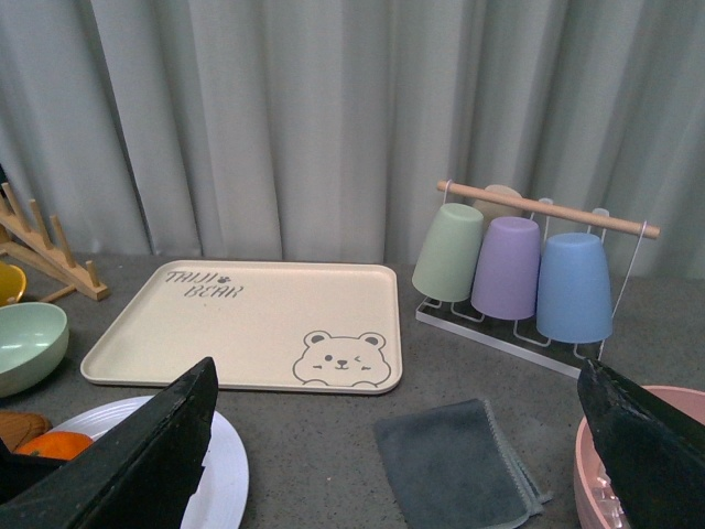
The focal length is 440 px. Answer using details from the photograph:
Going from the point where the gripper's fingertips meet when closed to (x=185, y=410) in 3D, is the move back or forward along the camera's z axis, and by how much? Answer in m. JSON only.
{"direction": "back", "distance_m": 0.019}

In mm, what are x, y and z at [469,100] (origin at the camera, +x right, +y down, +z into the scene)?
(170, -247, 637)

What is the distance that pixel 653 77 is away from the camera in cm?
60.9

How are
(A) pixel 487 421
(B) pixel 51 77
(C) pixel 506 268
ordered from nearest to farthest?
(A) pixel 487 421
(C) pixel 506 268
(B) pixel 51 77

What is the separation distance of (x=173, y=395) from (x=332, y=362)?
454mm

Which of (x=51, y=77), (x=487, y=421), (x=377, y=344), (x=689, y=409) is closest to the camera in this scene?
(x=689, y=409)

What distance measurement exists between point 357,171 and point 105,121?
0.387m

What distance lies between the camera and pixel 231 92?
60.4 cm

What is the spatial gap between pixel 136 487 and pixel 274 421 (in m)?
0.408

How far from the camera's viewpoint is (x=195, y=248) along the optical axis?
765 mm

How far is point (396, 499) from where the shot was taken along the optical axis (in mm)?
377

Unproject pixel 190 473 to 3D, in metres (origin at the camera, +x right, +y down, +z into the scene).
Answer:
(-0.032, 0.040, 0.085)

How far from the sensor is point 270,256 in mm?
750

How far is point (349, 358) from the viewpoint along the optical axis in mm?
534

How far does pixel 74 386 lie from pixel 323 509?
330mm

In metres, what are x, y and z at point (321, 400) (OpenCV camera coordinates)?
(-0.035, 0.143, 0.478)

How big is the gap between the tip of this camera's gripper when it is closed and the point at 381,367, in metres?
0.429

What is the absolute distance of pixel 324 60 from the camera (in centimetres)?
58.1

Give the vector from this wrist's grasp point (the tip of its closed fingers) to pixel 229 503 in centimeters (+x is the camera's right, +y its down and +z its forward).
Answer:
(-10.7, 16.4, 24.8)

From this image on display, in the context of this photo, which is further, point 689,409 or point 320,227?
point 320,227

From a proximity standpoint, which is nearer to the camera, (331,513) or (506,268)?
(331,513)

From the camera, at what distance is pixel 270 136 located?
2.145 feet

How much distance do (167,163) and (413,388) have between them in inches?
19.29

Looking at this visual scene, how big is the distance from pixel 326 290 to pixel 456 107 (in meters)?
0.324

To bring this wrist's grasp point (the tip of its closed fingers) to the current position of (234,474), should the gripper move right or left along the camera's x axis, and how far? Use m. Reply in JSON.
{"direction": "left", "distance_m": 0.109}

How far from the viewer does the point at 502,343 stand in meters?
0.548

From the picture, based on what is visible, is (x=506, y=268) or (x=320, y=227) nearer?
(x=506, y=268)
